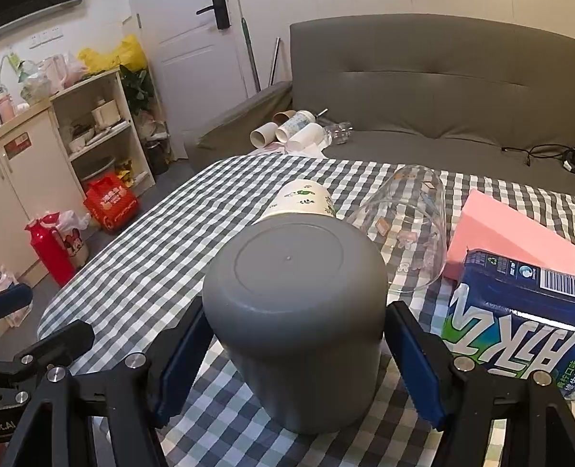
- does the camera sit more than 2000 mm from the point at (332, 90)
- no
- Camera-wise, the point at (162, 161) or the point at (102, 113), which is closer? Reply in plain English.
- Looks like the point at (102, 113).
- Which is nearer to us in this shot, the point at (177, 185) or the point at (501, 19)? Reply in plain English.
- The point at (501, 19) is closest.
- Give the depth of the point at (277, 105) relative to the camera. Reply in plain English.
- The depth is 1112 mm.
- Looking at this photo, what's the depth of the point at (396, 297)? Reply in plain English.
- 199 mm.
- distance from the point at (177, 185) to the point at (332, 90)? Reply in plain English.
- About 1101 mm apart.
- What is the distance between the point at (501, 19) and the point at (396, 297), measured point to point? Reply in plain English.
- About 1112 mm apart.
